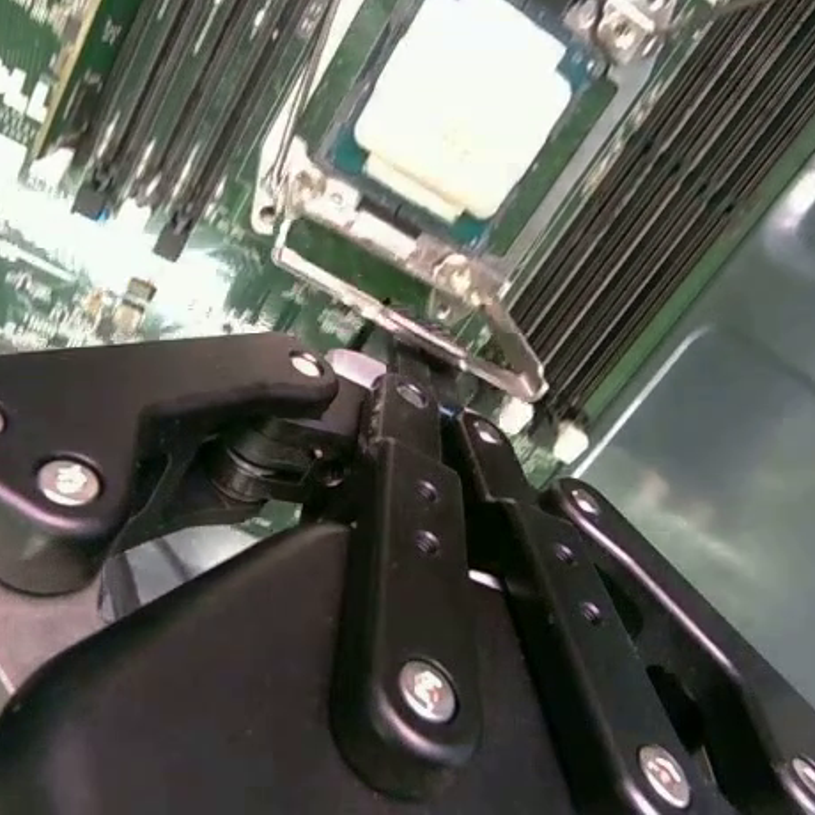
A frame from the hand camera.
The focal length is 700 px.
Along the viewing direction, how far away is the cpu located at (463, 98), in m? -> 0.171
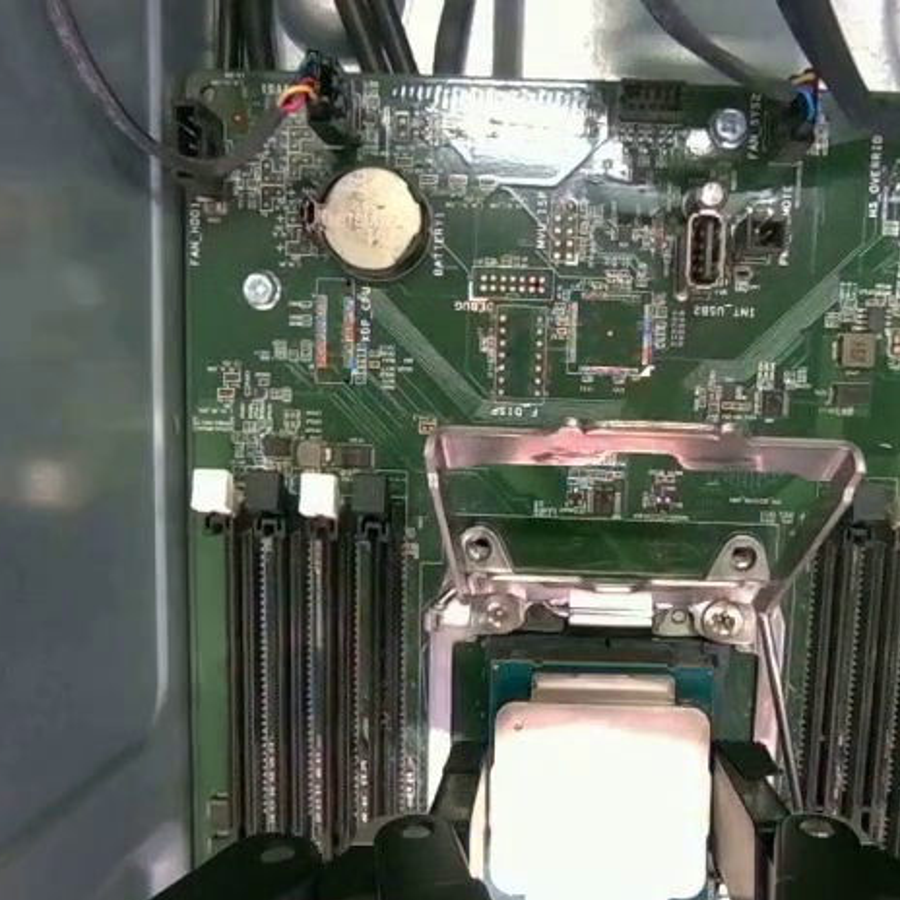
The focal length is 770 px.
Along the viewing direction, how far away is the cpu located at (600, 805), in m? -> 0.151
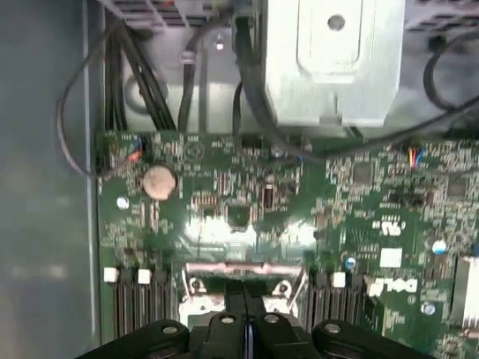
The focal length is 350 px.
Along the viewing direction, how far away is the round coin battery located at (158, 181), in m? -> 0.213
